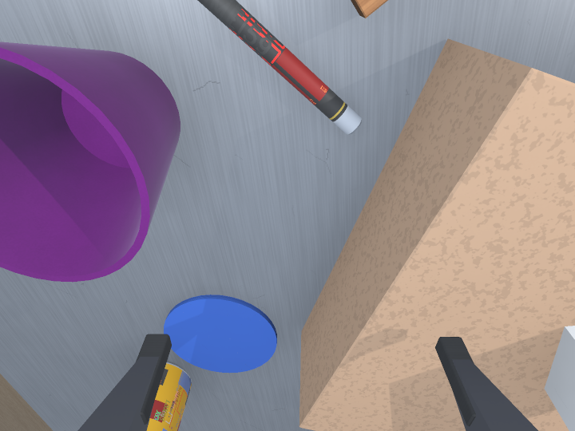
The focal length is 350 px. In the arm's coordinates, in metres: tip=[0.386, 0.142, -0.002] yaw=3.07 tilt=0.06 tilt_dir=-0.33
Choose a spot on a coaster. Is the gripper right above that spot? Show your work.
Coaster: pixel (220, 334)
Where the gripper would land: (306, 222)
Gap right in the picture: about -0.062 m
Gap up in the picture: about -0.106 m
Picture right, in the arm's axes = (cos(yaw), sin(yaw)) = (cos(3.07), sin(3.07)) = (-0.997, 0.072)
Picture up, in the arm's axes = (-sin(yaw), cos(yaw)) = (-0.072, -0.997)
Move = gap right * picture right + gap up * picture up = -0.062 * (-0.997, 0.072) + (-0.106) * (-0.072, -0.997) = (0.069, 0.101) m
Target = tip + move = (0.386, 0.142) + (0.069, 0.101) = (0.455, 0.243) m
Length of the move = sqrt(0.069^2 + 0.101^2) = 0.122 m
Lined up (within 0.02 m)? 0.122 >= 0.02, so no
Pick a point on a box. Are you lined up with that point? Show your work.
Box: pixel (453, 256)
Where the gripper would land: (306, 222)
Gap right in the picture: about 0.055 m
Gap up in the picture: about 0.035 m (measured in the arm's xy plane; from this camera angle, the point appears below the landing spot)
Picture right, in the arm's axes = (cos(yaw), sin(yaw)) = (cos(3.07), sin(3.07)) = (-0.997, 0.072)
Picture up, in the arm's axes = (-sin(yaw), cos(yaw)) = (-0.072, -0.997)
Move = gap right * picture right + gap up * picture up = 0.055 * (-0.997, 0.072) + 0.035 * (-0.072, -0.997) = (-0.057, -0.031) m
Target = tip + move = (0.386, 0.142) + (-0.057, -0.031) = (0.329, 0.111) m
Length of the move = sqrt((-0.057)^2 + (-0.031)^2) = 0.065 m
Lined up (within 0.02 m)? 0.065 >= 0.02, so no
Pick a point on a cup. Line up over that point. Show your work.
Cup: pixel (77, 161)
Where the gripper would land: (306, 222)
Gap right in the picture: about -0.122 m
Gap up in the picture: about 0.041 m
Picture right, in the arm's axes = (cos(yaw), sin(yaw)) = (cos(3.07), sin(3.07)) = (-0.997, 0.072)
Picture up, in the arm's axes = (-sin(yaw), cos(yaw)) = (-0.072, -0.997)
Move = gap right * picture right + gap up * picture up = -0.122 * (-0.997, 0.072) + 0.041 * (-0.072, -0.997) = (0.119, -0.050) m
Target = tip + move = (0.386, 0.142) + (0.119, -0.050) = (0.505, 0.092) m
Length of the move = sqrt(0.119^2 + (-0.050)^2) = 0.129 m
Lined up already (within 0.02 m)? 0.129 >= 0.02, so no
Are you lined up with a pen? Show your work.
Pen: pixel (283, 62)
Where the gripper would land: (306, 222)
Gap right in the picture: about -0.015 m
Gap up in the picture: about 0.092 m
Picture right, in the arm's axes = (cos(yaw), sin(yaw)) = (cos(3.07), sin(3.07)) = (-0.997, 0.072)
Picture up, in the arm's axes = (-sin(yaw), cos(yaw)) = (-0.072, -0.997)
Move = gap right * picture right + gap up * picture up = -0.015 * (-0.997, 0.072) + 0.092 * (-0.072, -0.997) = (0.008, -0.093) m
Target = tip + move = (0.386, 0.142) + (0.008, -0.093) = (0.394, 0.049) m
Length of the move = sqrt(0.008^2 + (-0.093)^2) = 0.093 m
Lined up (within 0.02 m)? 0.093 >= 0.02, so no
